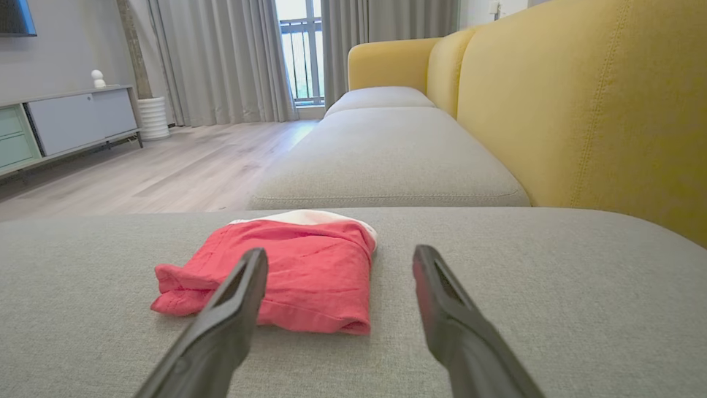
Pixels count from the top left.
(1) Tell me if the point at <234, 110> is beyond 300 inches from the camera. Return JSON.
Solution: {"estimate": false}
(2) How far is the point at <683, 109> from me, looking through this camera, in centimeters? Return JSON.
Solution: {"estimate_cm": 53.1}
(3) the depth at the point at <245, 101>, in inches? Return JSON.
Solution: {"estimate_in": 152.4}
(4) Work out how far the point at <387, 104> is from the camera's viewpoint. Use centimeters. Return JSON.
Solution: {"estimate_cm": 177.4}
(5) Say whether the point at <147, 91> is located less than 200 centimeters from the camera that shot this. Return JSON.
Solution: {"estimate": false}
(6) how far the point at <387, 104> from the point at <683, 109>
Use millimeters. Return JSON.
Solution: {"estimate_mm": 1321}
